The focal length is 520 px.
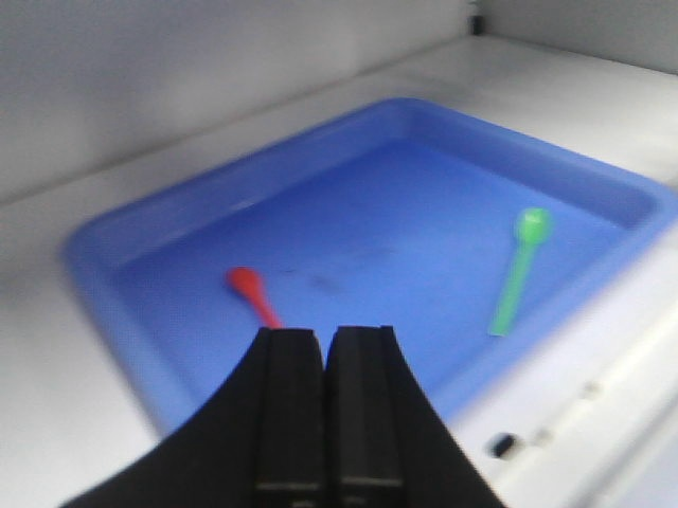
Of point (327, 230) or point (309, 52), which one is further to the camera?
point (309, 52)

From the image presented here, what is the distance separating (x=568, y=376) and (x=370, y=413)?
0.697 ft

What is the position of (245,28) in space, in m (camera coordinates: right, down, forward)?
(-0.082, -0.203, 0.526)

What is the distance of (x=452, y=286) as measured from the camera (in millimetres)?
317

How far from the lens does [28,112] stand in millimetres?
438

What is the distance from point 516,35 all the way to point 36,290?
0.623 metres

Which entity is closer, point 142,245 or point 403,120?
point 142,245

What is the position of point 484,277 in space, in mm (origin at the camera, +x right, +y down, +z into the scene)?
(96, 29, 321)

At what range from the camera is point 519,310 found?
0.298 meters

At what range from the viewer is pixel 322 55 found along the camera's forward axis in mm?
597

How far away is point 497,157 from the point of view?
0.410m

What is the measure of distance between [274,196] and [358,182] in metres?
0.069

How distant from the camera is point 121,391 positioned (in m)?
0.276

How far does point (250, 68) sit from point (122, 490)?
20.72 inches

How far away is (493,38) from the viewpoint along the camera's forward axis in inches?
27.51

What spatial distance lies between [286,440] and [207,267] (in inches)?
11.10

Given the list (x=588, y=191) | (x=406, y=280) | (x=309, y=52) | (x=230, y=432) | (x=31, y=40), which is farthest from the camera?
(x=309, y=52)

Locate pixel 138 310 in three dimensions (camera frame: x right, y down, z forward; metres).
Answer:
(-0.116, 0.049, 0.320)

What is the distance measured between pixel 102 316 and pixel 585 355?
0.253 m

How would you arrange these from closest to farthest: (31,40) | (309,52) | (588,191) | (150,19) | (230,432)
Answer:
1. (230,432)
2. (588,191)
3. (31,40)
4. (150,19)
5. (309,52)

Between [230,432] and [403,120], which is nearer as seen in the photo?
[230,432]

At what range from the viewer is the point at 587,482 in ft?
0.750

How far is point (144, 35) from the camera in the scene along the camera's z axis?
470 millimetres
